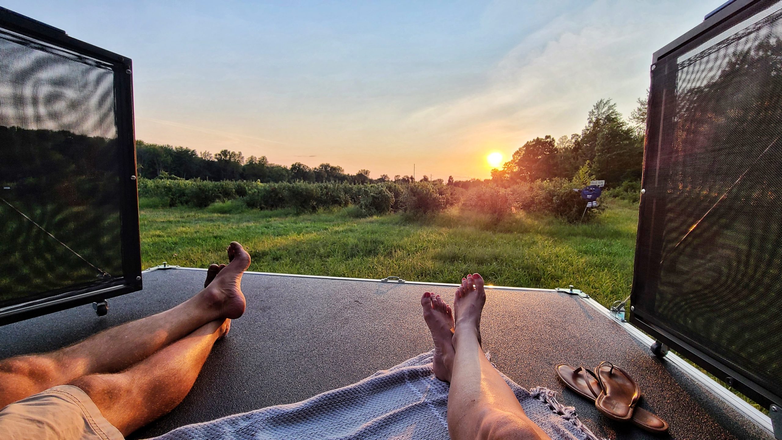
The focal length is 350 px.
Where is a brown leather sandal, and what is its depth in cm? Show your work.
Pixel: (592, 392)
Edge pixels: (556, 366), (665, 431)
Span in pixels = sqrt((665 - 556)^2 + (431 - 366)^2) = 127 px
Real span ≈ 23.0 cm
Distance = focal length * real span / span in pixels = 350 * 23.0 / 127 = 63.4 cm
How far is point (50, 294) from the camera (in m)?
0.706
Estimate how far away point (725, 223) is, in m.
0.584
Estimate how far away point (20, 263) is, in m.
0.674
